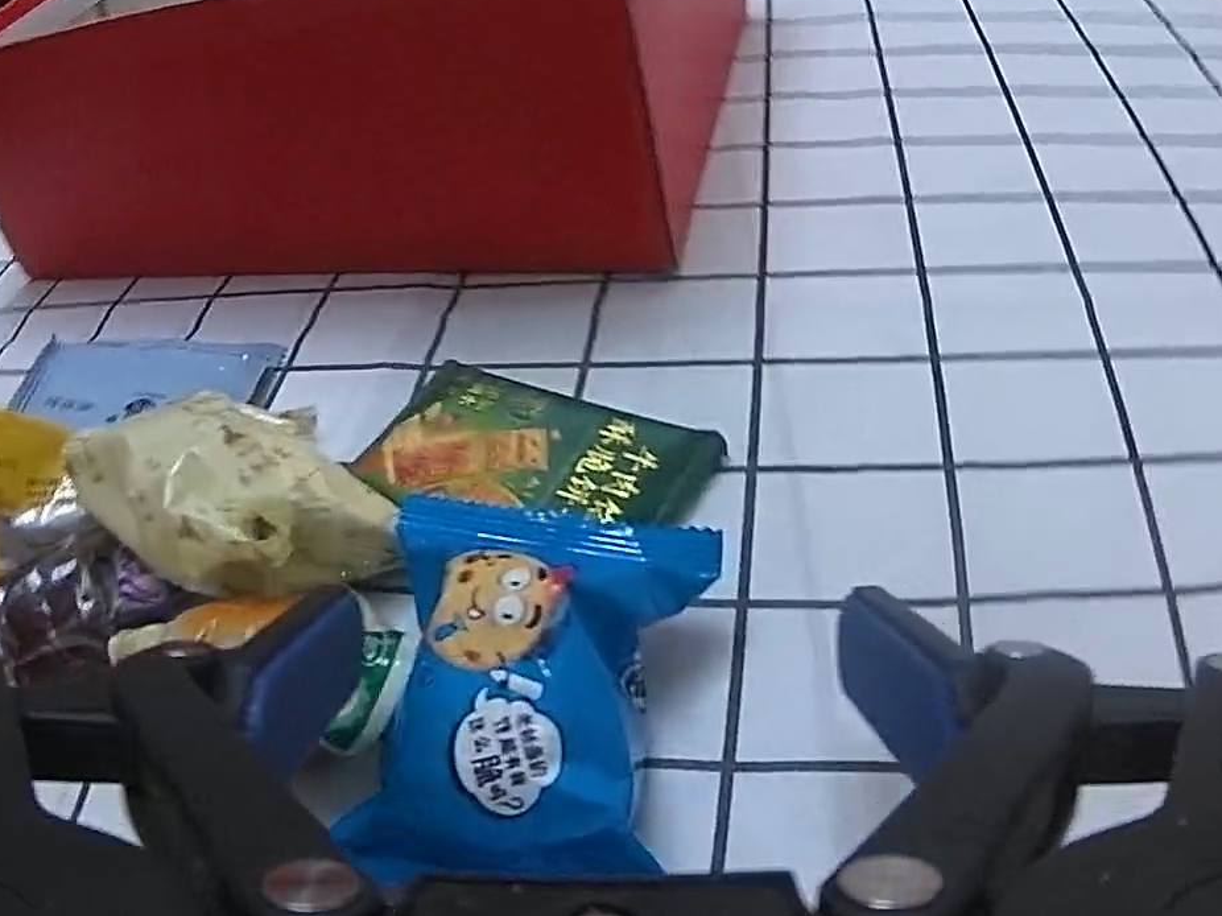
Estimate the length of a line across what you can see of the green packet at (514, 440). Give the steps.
Real span: about 8.5 cm
Edge pixels: (387, 427), (722, 462)
Span in the image = sqrt((722 - 387)^2 + (462 - 427)^2) = 337 px
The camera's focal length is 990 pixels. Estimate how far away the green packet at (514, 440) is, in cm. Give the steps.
Distance = focal length * real span / span in the image = 990 * 8.5 / 337 = 25.0 cm
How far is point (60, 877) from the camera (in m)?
0.052
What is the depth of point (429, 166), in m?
0.283
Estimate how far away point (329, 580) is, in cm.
20.6
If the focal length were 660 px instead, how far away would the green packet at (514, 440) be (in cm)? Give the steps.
Distance = focal length * real span / span in the image = 660 * 8.5 / 337 = 16.6 cm
